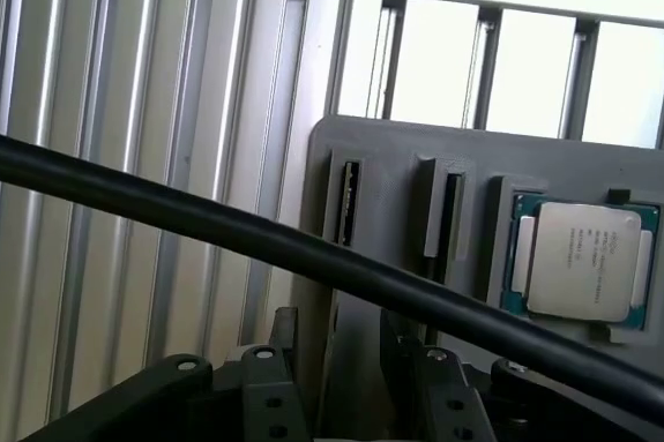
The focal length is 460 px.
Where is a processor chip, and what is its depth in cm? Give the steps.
Location: (587, 245)
Edge pixels: (576, 317), (592, 205)
Size in the image = √((592 − 576)² + (317 − 205)²) = 113 px
True size ≈ 4.2 cm
Distance from the camera = focal length × true size ÷ size in the image = 460 × 4.2 ÷ 113 = 17.1 cm
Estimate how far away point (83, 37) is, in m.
0.195
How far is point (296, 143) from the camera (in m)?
0.191
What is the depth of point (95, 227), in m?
0.198
